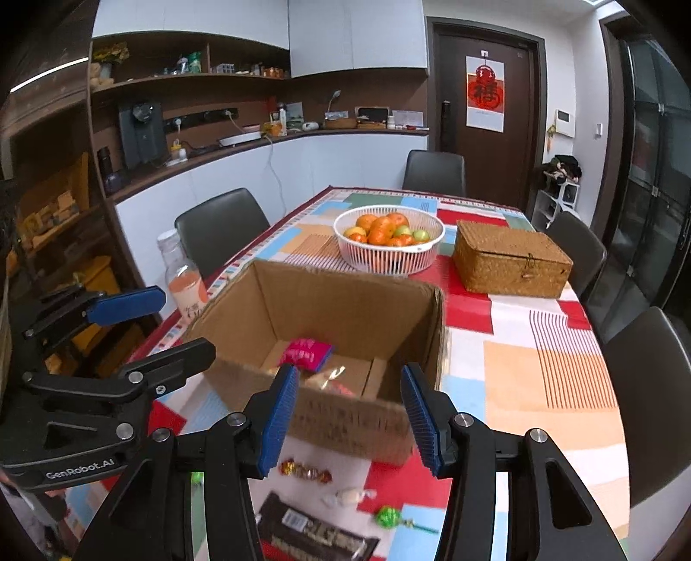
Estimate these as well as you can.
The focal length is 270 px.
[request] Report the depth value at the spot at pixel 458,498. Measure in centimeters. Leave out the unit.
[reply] 4.9
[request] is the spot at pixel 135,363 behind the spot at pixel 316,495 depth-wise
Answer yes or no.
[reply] No
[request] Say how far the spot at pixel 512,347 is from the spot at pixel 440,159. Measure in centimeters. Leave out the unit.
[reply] 146.3
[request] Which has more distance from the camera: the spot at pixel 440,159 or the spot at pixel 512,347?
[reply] spot at pixel 440,159
